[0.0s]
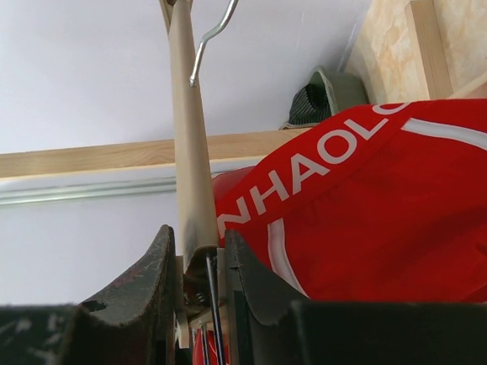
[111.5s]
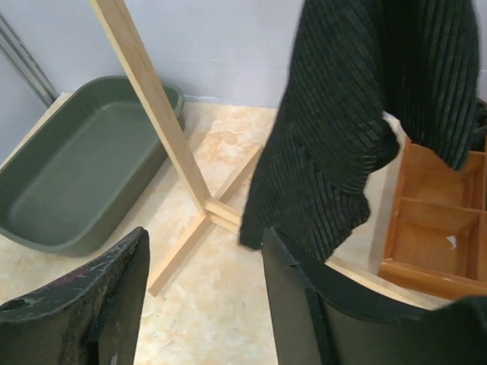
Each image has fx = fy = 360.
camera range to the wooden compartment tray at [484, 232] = 39 cm
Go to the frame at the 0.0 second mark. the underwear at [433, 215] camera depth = 19 cm
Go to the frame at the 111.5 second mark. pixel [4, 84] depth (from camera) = 74 cm
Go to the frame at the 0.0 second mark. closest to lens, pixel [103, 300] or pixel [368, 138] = pixel [103, 300]
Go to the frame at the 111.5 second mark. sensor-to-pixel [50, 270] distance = 52 cm
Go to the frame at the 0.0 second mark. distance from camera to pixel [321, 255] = 19 cm
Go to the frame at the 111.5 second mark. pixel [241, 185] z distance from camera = 55 cm
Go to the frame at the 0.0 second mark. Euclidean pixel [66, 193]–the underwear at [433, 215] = 88 cm
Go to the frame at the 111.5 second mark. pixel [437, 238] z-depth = 44 cm
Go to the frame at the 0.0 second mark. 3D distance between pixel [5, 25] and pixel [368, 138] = 52 cm
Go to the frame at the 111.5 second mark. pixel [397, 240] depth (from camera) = 45 cm
